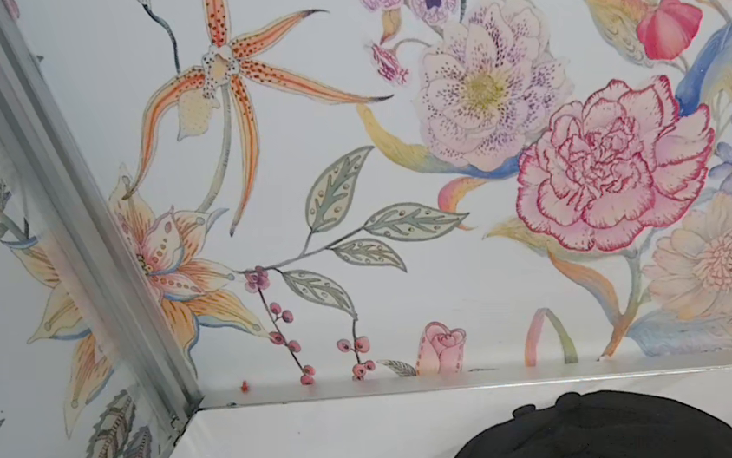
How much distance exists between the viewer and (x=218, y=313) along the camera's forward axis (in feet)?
1.947

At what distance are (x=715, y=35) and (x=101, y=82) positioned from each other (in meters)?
0.466

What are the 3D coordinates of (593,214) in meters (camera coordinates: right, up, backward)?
(0.192, 0.012, -0.474)

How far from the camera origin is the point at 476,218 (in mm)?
499

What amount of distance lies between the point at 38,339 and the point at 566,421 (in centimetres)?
42.8

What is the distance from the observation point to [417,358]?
56.4cm

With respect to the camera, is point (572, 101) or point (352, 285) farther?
point (352, 285)

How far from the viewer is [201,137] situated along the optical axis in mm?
523

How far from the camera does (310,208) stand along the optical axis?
0.529 metres

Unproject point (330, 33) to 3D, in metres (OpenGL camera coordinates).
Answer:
(-0.020, 0.130, -0.470)

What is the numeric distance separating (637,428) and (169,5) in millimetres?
424

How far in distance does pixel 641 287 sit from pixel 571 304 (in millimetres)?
64

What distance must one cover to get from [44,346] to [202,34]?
26.5 cm

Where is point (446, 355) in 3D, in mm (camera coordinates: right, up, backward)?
(79, -115, -555)

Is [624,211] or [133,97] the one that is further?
[133,97]

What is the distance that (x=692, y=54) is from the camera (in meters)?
0.417

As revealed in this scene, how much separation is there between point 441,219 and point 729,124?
0.238 meters

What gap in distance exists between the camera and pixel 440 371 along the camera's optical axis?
22.18 inches

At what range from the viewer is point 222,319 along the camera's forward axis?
0.595 meters

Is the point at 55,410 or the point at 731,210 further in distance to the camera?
the point at 55,410

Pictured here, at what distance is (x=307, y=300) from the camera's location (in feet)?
1.859
